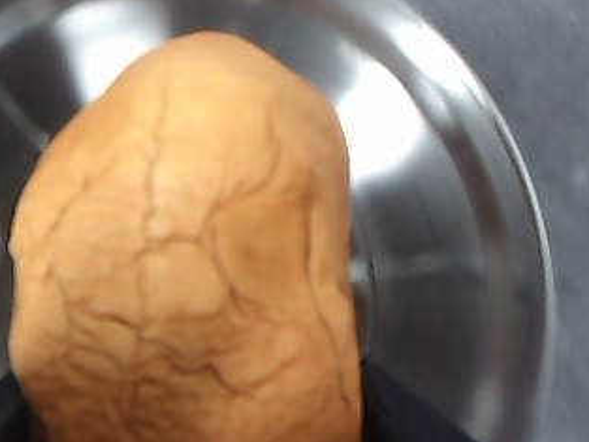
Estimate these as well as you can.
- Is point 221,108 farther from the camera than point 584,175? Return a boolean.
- False
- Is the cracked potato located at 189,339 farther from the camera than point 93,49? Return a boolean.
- False
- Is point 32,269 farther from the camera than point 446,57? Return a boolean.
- False
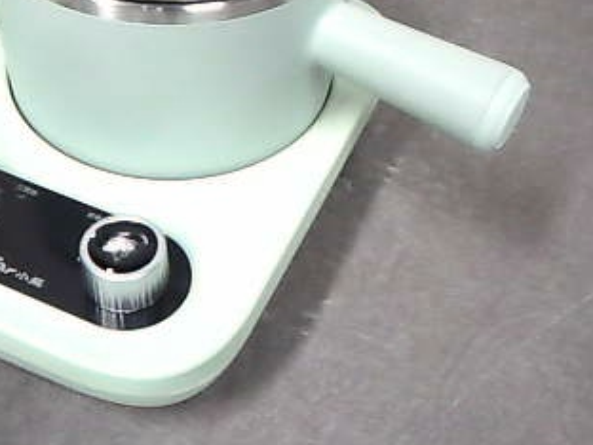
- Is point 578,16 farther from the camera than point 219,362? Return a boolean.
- True
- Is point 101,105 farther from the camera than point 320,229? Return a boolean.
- False
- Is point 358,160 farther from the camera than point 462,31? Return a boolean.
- False
